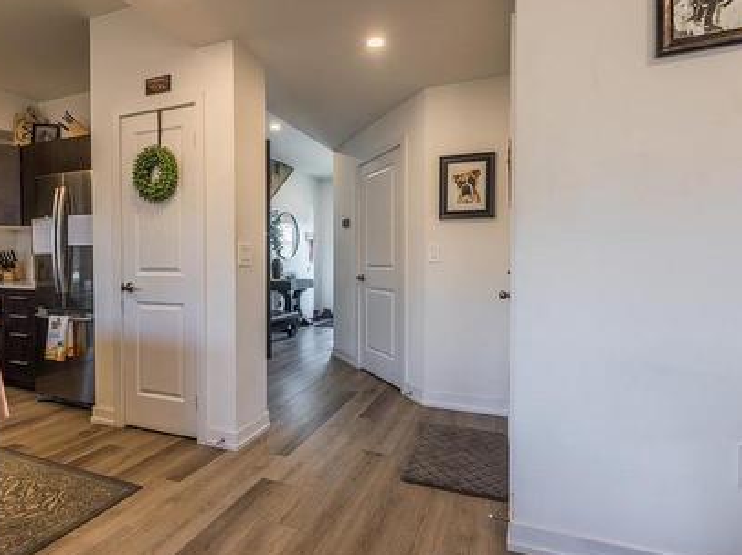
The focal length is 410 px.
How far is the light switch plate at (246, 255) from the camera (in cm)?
239.4
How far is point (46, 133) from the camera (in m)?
3.41
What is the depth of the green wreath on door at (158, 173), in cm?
240.8
